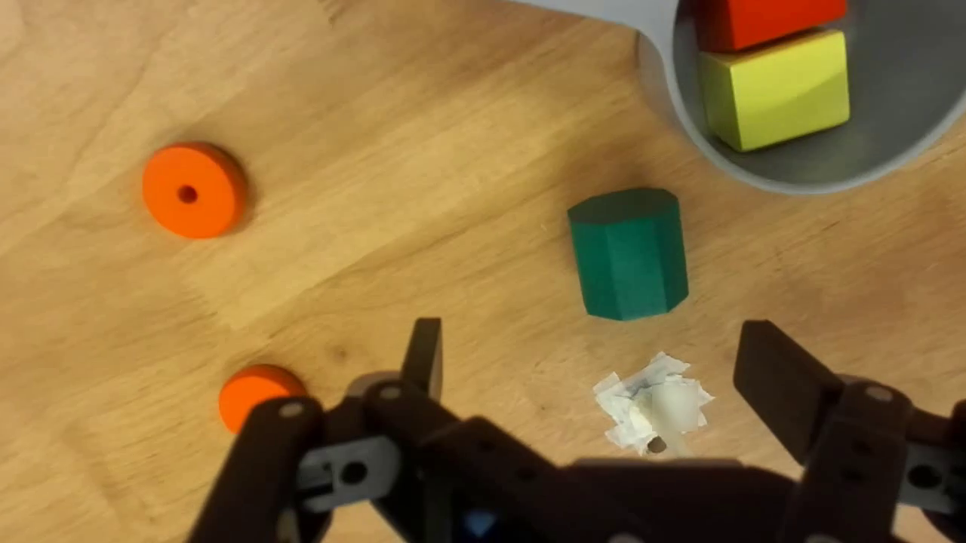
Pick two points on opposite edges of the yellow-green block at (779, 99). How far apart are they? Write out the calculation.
Real size ≈ 2.9 cm
Edges: (769, 46), (787, 139)
Apparent size = √((787 - 769)² + (139 - 46)²) = 95 px
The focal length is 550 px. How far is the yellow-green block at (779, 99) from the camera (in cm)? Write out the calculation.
Depth = focal length × real size / apparent size = 550 × 2.9 / 95 = 16.8 cm
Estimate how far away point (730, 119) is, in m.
0.18
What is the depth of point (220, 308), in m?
0.24
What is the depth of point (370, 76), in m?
0.20
